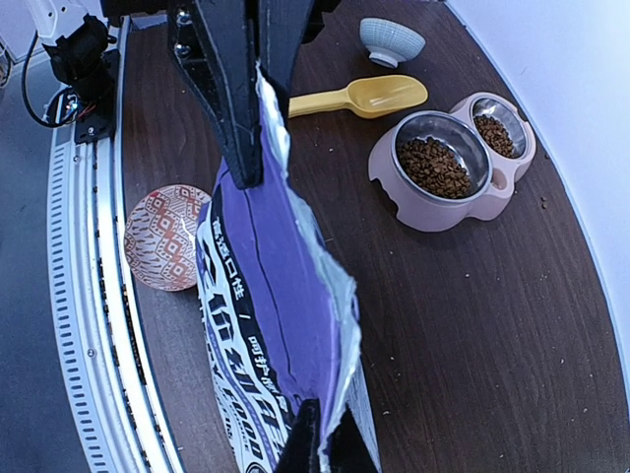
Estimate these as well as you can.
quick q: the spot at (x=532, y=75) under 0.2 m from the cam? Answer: no
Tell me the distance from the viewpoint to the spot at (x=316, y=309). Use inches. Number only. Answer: 3.2
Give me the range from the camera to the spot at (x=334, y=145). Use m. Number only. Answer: 0.451
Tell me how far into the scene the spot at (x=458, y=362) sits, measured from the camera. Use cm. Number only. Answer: 37.9
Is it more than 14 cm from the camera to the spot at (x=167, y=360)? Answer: yes
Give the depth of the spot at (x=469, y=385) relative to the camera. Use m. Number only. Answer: 0.370
